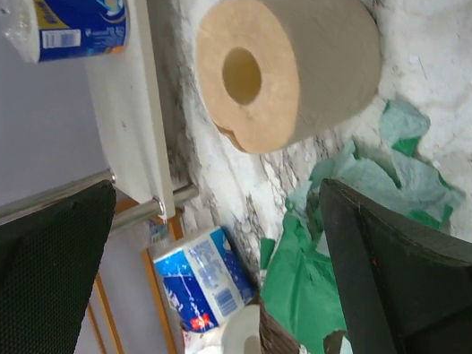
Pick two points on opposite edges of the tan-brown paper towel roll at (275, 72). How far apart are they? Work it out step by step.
Physical size ≈ 14.4 cm
Edges: (198, 78), (380, 65)
Apparent size = sqrt((380 - 198)^2 + (78 - 65)^2) = 182 px
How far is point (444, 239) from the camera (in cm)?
8.3
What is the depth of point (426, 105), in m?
0.263
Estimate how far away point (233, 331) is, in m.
0.445
